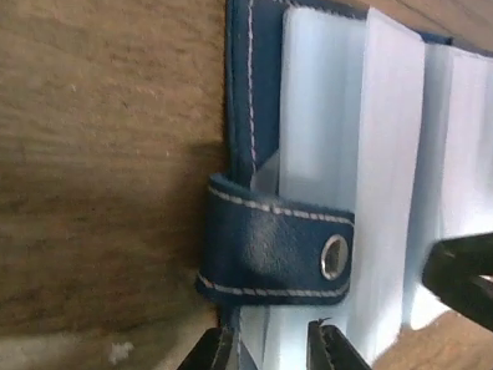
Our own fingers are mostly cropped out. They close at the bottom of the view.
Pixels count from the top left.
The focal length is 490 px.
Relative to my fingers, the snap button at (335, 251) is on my right.
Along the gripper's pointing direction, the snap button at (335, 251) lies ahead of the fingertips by 2 cm.
